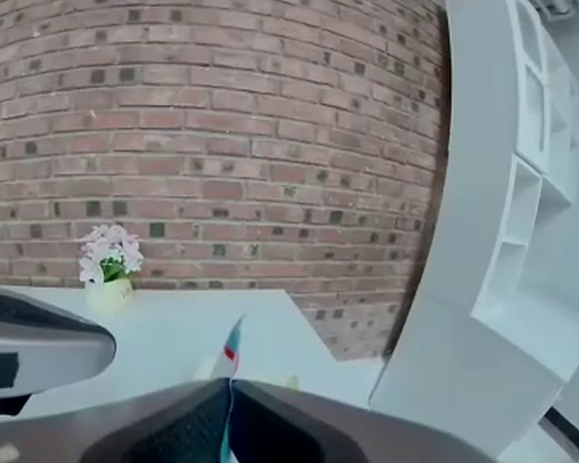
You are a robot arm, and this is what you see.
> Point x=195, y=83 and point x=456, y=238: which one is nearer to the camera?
Point x=195, y=83
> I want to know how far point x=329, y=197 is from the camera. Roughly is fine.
Approximately 75 cm
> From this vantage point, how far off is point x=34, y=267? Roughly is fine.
Approximately 45 cm
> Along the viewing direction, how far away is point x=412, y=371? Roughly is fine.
Approximately 86 cm
